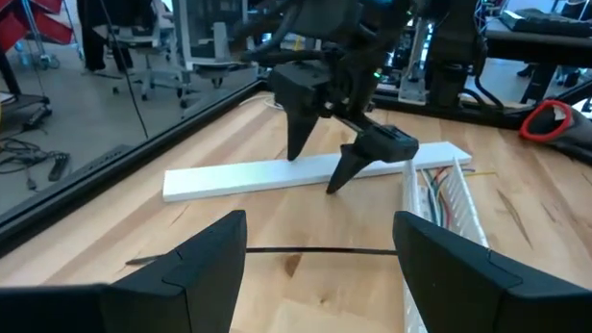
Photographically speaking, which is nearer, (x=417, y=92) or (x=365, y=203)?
(x=365, y=203)

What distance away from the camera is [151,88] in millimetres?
2911

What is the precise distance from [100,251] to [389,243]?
258 millimetres

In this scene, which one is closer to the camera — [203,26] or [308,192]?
[308,192]

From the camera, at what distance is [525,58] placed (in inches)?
29.34

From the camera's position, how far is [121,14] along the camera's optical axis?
2449mm

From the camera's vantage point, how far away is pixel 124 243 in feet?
0.900

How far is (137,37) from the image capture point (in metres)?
2.554

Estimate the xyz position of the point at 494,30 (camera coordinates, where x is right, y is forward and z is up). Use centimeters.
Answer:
(47.8, 74.9, 32.7)

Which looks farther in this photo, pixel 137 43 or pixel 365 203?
pixel 137 43

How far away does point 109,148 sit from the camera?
6.495 ft

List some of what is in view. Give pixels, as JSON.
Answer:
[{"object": "cables", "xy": [439, 196]}]

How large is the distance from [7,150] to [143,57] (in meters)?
1.523

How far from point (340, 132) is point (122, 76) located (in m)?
3.316

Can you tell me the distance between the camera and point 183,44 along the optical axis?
2.116m

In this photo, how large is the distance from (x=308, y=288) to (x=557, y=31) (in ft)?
2.826

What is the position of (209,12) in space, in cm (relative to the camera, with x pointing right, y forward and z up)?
(-57.9, 209.5, 103.8)

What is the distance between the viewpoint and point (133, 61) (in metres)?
3.013
